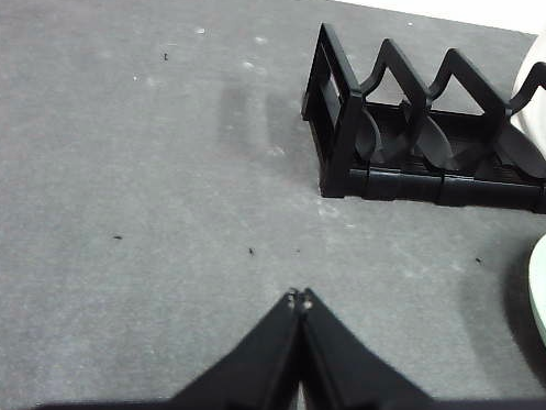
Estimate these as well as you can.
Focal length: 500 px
In this image, the depth of point [447, 189] is roughly 34.7 centimeters.
Relative to the camera, point [253, 163] sits at a depth of 35.5 centimeters.
The picture puts point [503, 215] at a depth of 35.5 centimeters.
The estimated depth of point [199, 236] from the camera is 28.9 centimeters.
The difference in camera distance, point [88, 43] minus point [344, 119], is 14.9 centimeters.
In this image, the depth of point [456, 289] is roughly 28.8 centimeters.
Point [503, 215] and point [456, 289] are 9.9 centimeters apart.
